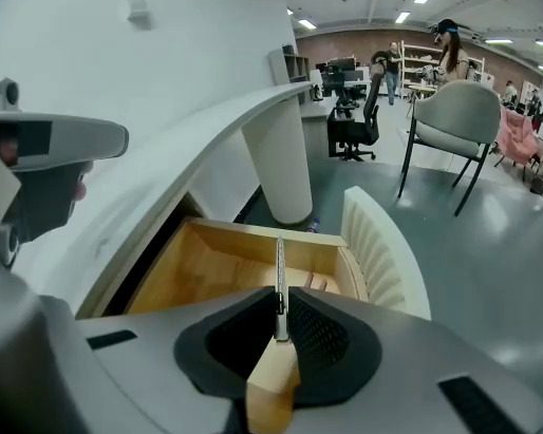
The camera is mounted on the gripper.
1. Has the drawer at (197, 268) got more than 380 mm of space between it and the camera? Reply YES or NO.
NO
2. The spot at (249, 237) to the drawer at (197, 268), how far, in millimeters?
150
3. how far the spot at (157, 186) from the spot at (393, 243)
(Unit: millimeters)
182
